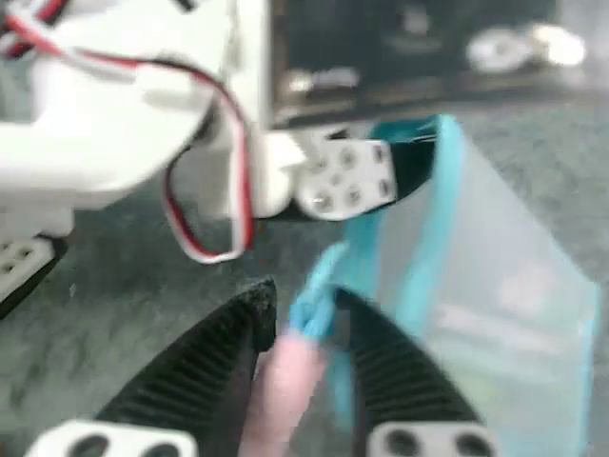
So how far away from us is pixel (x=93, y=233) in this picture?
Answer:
0.22m
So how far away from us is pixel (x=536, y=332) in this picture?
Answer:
0.27m
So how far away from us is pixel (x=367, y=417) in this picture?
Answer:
0.08m
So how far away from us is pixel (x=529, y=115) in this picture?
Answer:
0.30m
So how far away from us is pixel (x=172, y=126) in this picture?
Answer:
0.10m
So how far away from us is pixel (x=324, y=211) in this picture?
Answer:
0.12m
